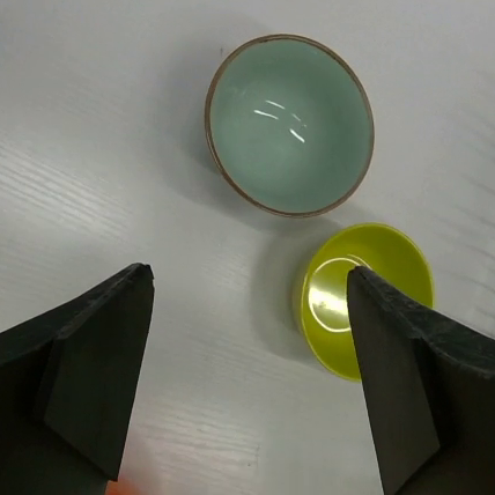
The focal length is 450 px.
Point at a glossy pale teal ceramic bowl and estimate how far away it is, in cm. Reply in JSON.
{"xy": [287, 112], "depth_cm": 34.1}
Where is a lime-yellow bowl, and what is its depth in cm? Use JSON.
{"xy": [377, 246], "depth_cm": 35.3}
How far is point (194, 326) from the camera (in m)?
0.326
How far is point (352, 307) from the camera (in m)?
0.143
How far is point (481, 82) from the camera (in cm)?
43.4
